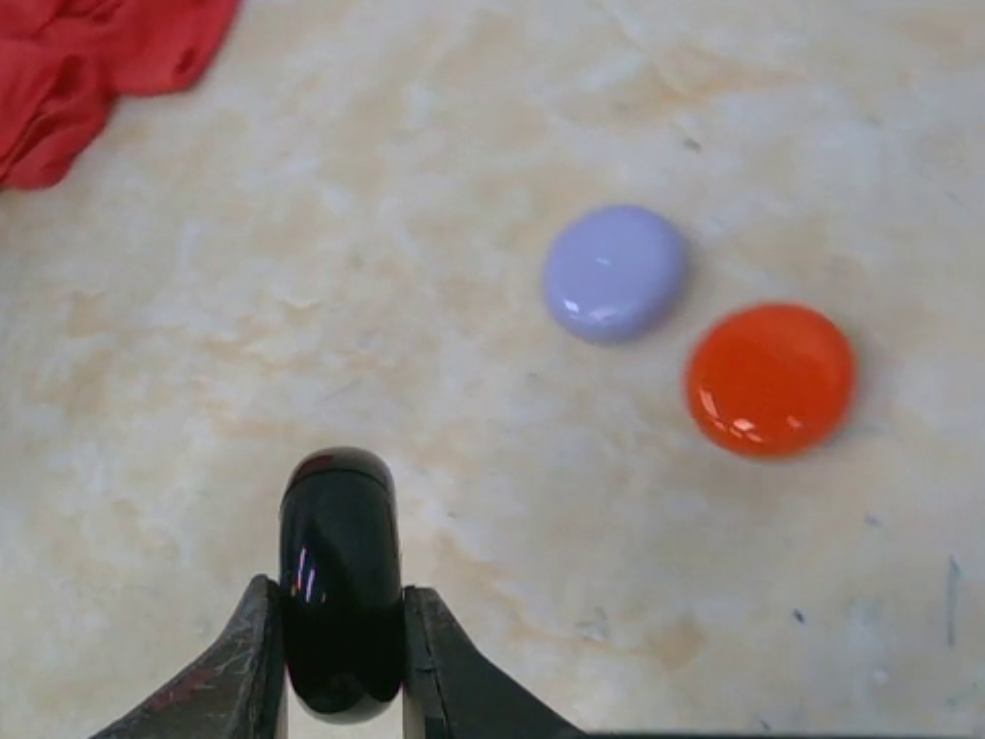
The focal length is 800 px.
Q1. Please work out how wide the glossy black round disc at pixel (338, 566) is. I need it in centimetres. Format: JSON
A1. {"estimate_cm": 1.9}

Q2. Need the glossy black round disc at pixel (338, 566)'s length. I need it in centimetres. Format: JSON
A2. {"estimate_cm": 4.4}

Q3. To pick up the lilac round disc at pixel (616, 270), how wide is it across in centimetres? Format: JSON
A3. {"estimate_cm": 4.9}

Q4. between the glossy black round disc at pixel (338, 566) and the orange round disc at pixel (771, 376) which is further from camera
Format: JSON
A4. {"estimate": "orange round disc"}

